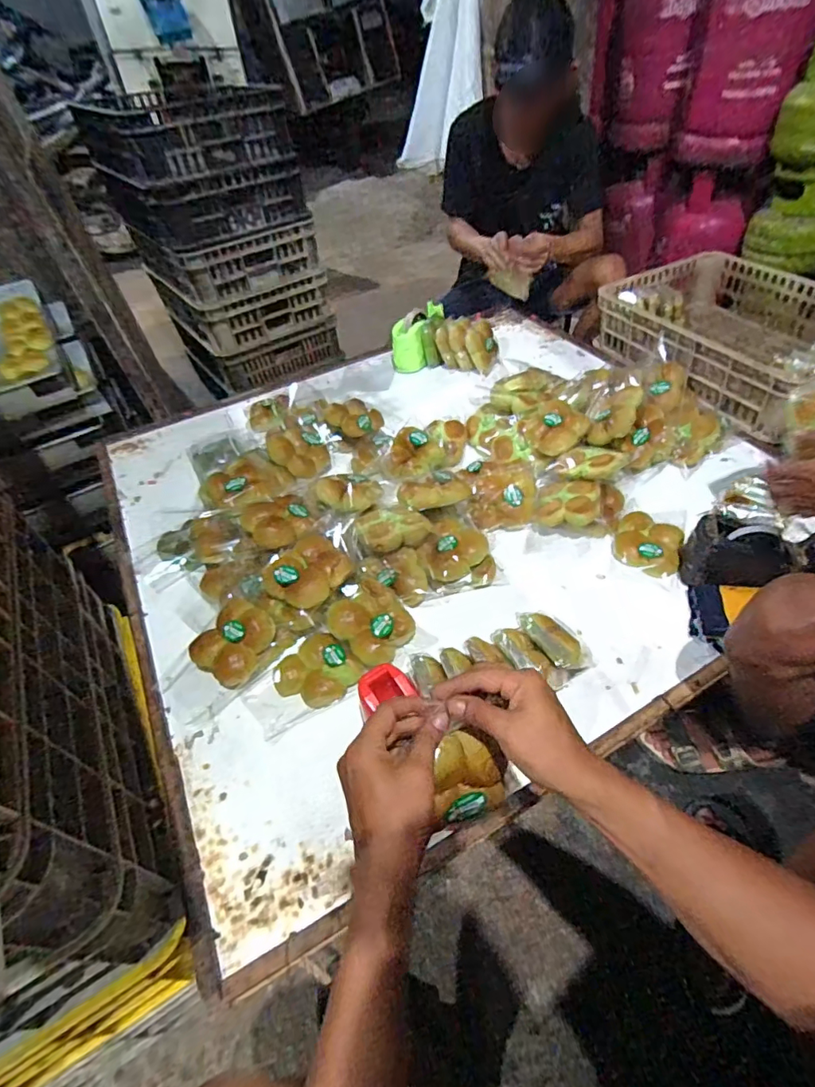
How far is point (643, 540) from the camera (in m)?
0.867
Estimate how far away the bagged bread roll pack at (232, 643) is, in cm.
76.5
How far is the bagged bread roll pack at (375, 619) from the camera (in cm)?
76.5
